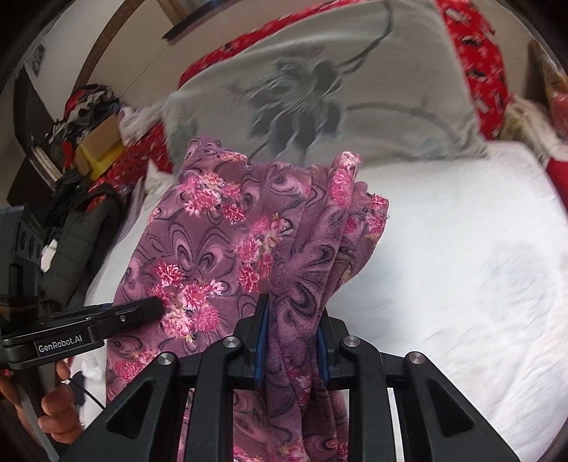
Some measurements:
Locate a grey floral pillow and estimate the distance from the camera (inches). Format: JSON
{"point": [320, 89], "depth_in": 10.1}
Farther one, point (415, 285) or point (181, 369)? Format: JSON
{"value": "point (415, 285)"}
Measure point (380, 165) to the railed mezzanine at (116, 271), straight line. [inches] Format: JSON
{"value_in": null}
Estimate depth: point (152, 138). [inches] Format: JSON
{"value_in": 22.3}
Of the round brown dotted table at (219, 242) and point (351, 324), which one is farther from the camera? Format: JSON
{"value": null}
